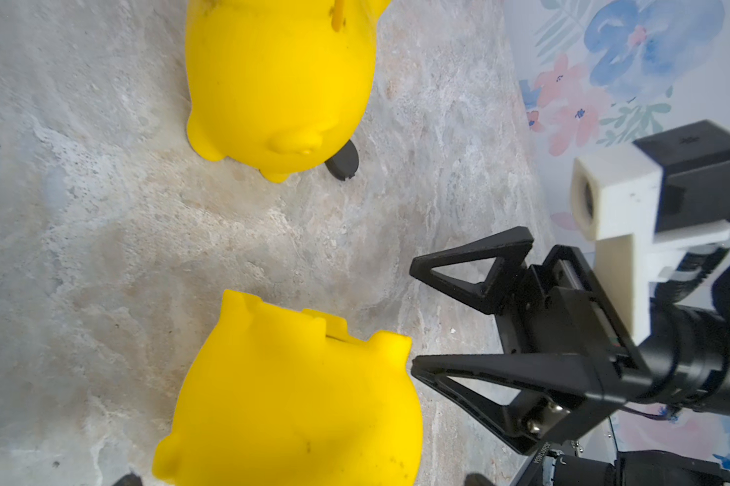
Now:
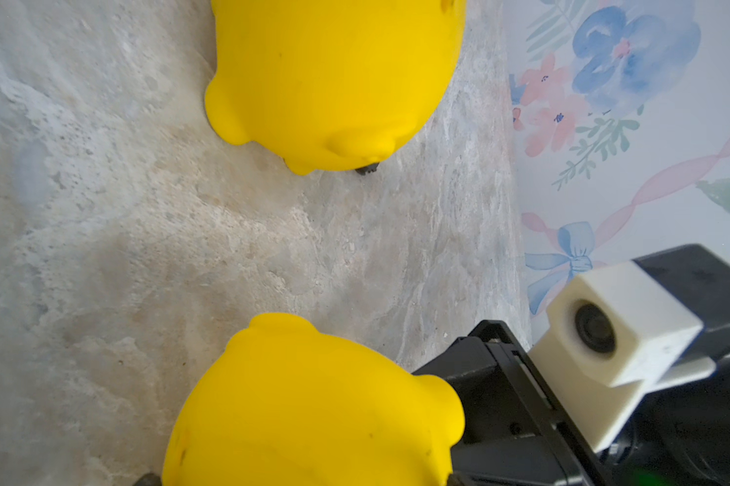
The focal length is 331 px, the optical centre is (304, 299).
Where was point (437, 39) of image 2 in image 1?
[336, 52]
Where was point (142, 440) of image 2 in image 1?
[133, 389]
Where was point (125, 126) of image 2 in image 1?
[123, 153]
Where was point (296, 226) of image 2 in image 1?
[274, 225]
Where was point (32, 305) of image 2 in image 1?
[52, 279]
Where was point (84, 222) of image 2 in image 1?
[91, 221]
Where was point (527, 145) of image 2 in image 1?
[550, 145]
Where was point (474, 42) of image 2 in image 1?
[469, 56]
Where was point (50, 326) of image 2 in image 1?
[64, 294]
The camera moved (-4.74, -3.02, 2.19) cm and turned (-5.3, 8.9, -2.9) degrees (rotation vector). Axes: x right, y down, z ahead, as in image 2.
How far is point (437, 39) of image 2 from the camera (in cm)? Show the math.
Match in image 1: (336, 52)
Lens distortion: small, but non-square pixels can throw off triangulation
Depth ≈ 11.2 cm
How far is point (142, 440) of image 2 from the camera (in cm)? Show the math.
Match in image 1: (133, 389)
Lens distortion: small, but non-square pixels can throw off triangulation
Depth ≈ 13.1 cm
